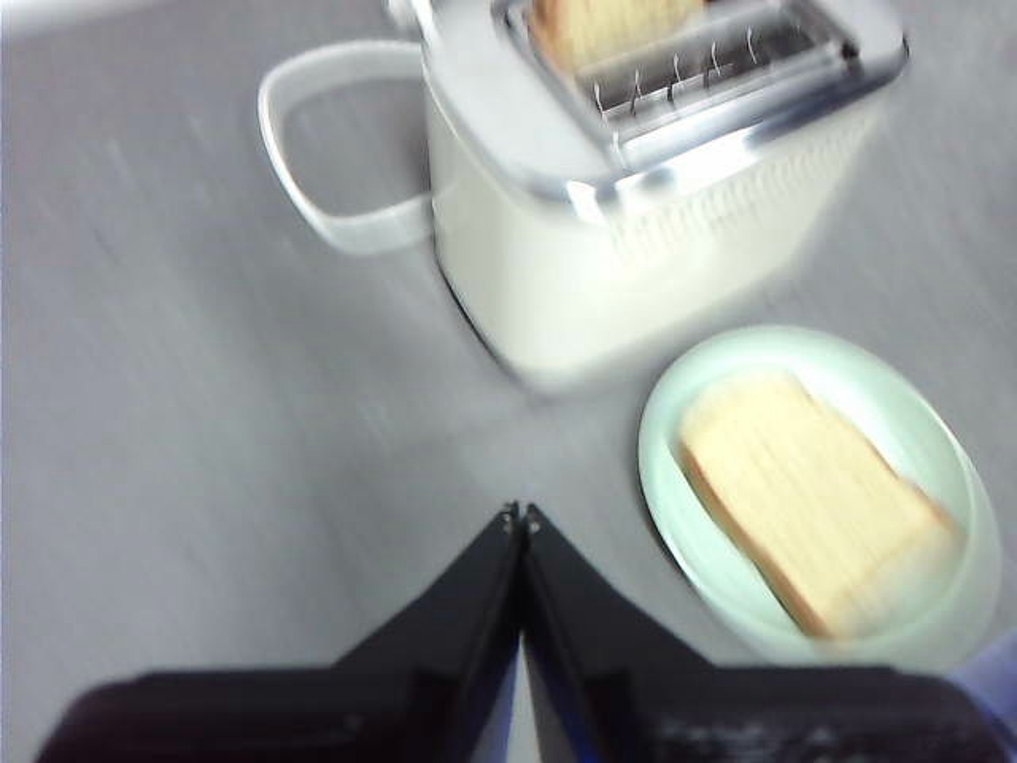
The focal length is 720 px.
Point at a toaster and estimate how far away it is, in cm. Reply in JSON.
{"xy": [612, 197], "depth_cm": 33.3}
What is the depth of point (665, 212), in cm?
35.4
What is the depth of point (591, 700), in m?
0.071
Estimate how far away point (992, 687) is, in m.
0.406
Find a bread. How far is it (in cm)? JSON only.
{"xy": [842, 536], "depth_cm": 42.6}
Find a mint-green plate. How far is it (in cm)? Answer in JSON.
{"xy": [930, 635], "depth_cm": 41.7}
